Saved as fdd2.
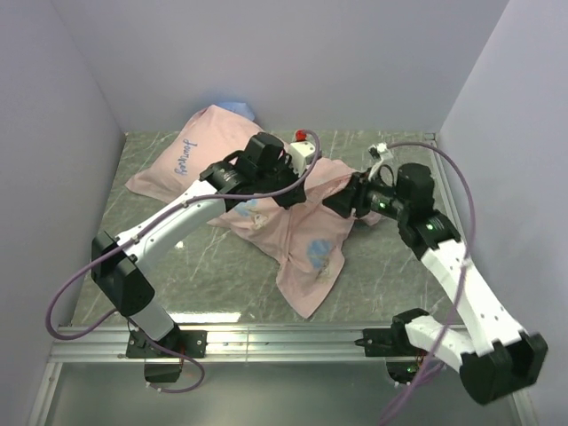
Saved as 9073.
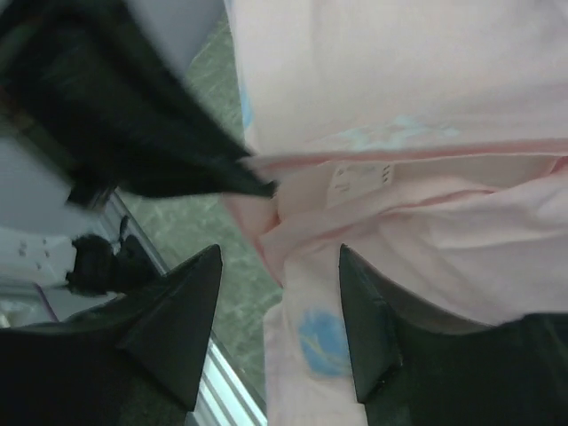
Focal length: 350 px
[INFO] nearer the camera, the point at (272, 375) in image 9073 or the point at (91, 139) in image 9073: the point at (91, 139) in image 9073
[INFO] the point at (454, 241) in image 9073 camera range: 0.242 m
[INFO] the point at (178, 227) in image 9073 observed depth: 0.618 m
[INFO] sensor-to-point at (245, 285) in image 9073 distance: 0.496 m
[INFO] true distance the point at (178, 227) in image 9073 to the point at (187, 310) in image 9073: 0.541 m
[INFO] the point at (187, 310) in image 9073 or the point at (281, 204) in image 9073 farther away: the point at (281, 204) in image 9073
